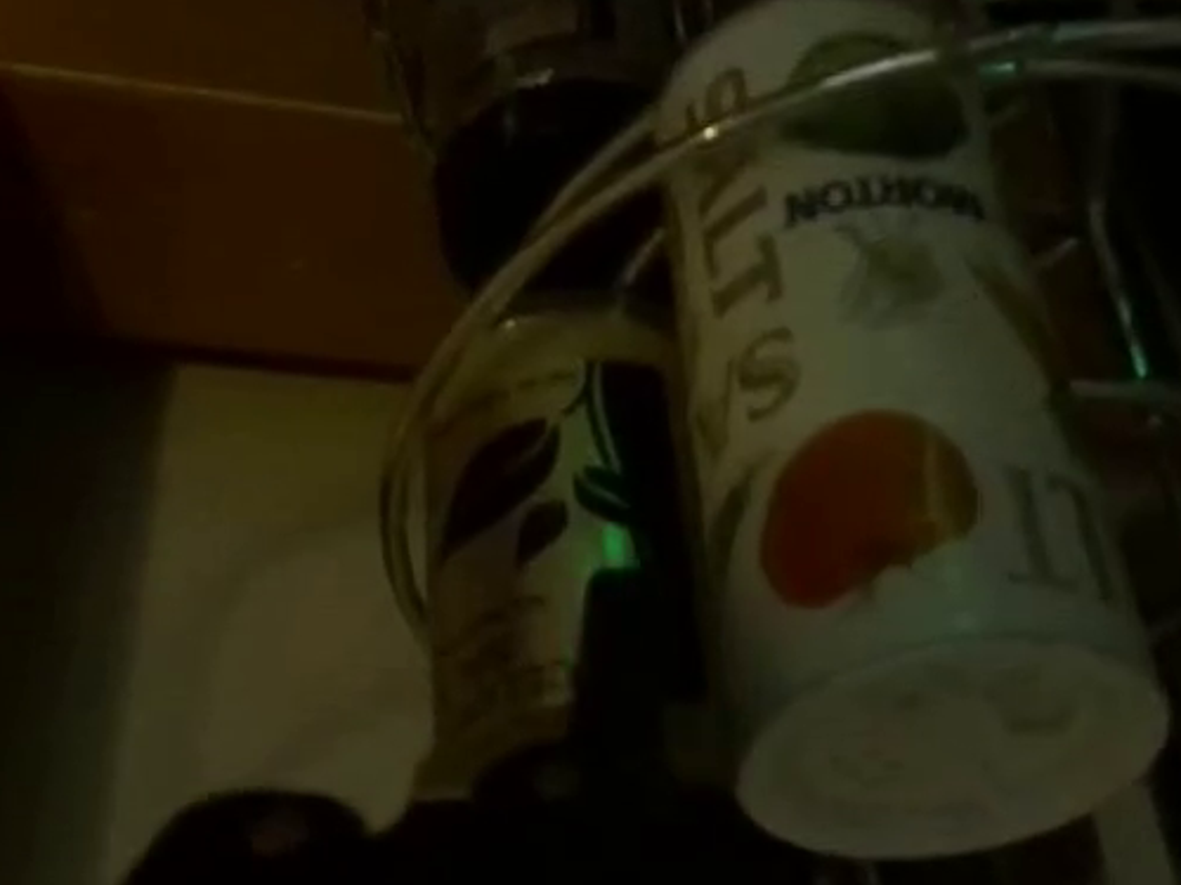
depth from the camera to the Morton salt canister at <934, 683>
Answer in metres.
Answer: It's 0.152 m away.
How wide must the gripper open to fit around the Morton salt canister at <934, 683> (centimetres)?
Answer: Maybe 3.7 cm.
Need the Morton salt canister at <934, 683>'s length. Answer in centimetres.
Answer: I'd put the Morton salt canister at <934, 683> at 7.8 cm.
